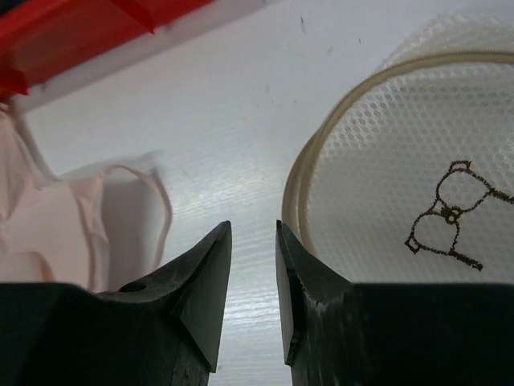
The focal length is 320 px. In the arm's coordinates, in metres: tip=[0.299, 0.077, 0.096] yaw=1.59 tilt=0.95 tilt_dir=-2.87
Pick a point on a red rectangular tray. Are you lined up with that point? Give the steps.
Red rectangular tray: at (49, 36)
Spot straight below the gripper: (295, 220)
Error right in the picture ~ -0.170 m
Error up in the picture ~ 0.135 m
Picture right, in the arm's axes = (cos(yaw), sin(yaw)) = (cos(1.59), sin(1.59)) = (-0.019, 1.000)
Picture up, in the arm's axes = (-sin(yaw), cos(yaw)) = (-1.000, -0.019)
Move = error right * picture right + error up * picture up = -0.170 * (-0.019, 1.000) + 0.135 * (-1.000, -0.019) = (-0.132, -0.173) m
New position = tip + move = (0.299, 0.077) + (-0.132, -0.173) = (0.167, -0.096) m
Distance to move = sqrt((-0.132)**2 + (-0.173)**2) = 0.218 m
Lined up (within 0.02 m)? 0.218 >= 0.02, so no
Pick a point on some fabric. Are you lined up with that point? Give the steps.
Fabric: at (54, 240)
Spot straight below the gripper: (295, 220)
Error right in the picture ~ -0.185 m
Error up in the picture ~ -0.018 m
Picture right, in the arm's axes = (cos(yaw), sin(yaw)) = (cos(1.59), sin(1.59)) = (-0.019, 1.000)
Picture up, in the arm's axes = (-sin(yaw), cos(yaw)) = (-1.000, -0.019)
Move = error right * picture right + error up * picture up = -0.185 * (-0.019, 1.000) + (-0.018) * (-1.000, -0.019) = (0.022, -0.185) m
New position = tip + move = (0.299, 0.077) + (0.022, -0.185) = (0.321, -0.108) m
Distance to move = sqrt(0.022**2 + (-0.185)**2) = 0.186 m
Lined up (within 0.02 m)? 0.186 >= 0.02, so no
